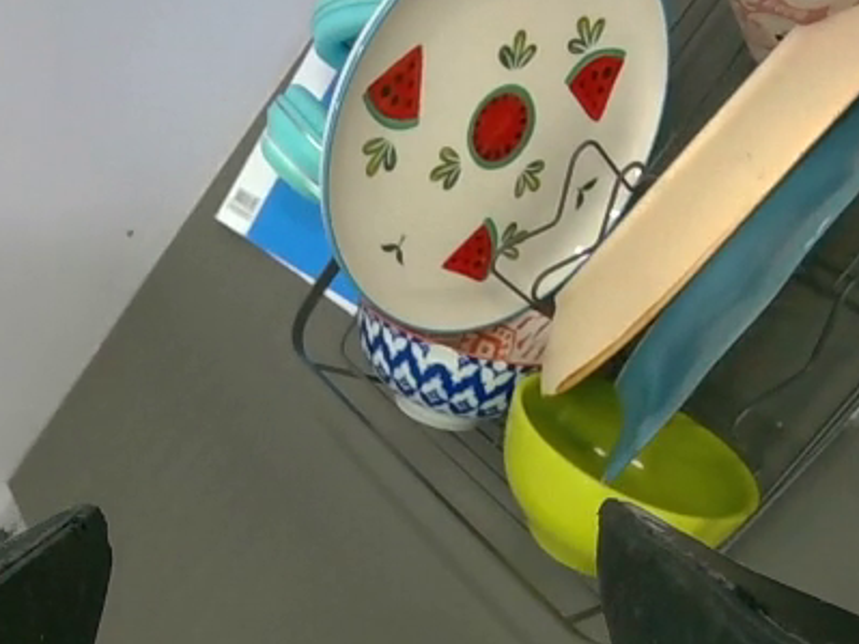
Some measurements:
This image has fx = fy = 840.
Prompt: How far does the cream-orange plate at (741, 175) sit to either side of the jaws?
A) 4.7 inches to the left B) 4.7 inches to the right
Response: B

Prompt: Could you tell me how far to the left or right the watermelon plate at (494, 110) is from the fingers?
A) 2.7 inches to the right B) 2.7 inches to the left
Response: A

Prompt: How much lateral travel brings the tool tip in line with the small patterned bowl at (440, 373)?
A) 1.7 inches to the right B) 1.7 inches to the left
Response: A

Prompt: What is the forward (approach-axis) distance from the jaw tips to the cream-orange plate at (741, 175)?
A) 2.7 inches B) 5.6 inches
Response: B

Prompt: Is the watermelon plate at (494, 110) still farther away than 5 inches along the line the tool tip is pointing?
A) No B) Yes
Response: B

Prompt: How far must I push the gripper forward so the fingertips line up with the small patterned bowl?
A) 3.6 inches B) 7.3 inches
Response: B

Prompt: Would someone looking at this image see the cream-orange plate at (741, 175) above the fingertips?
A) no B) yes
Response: B

